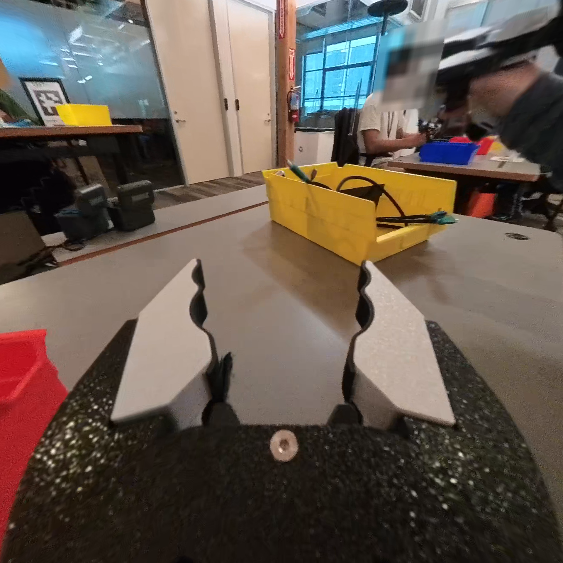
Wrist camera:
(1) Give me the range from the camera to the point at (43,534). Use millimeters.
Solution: 41
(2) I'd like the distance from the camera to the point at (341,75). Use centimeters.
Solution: 455.7
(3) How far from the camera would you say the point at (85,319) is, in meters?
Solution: 0.271
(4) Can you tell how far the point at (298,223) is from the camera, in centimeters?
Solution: 44.8
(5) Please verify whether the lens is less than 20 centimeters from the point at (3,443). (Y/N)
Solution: Y.
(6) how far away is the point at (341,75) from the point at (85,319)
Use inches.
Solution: 237.7
